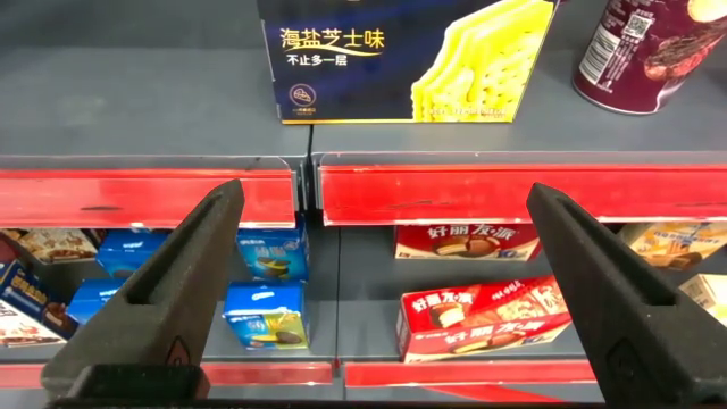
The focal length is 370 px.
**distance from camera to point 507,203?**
around 26.0 cm

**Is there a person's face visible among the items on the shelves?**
No, no person's face is visible among the items on the shelves.

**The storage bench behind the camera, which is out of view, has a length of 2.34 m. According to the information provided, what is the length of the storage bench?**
2.34 m

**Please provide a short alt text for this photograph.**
A gripper with two dark fingers faces store shelves stocked with packaged snacks.

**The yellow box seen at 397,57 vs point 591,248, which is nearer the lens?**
point 591,248

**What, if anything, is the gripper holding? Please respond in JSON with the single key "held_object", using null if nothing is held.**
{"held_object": null}

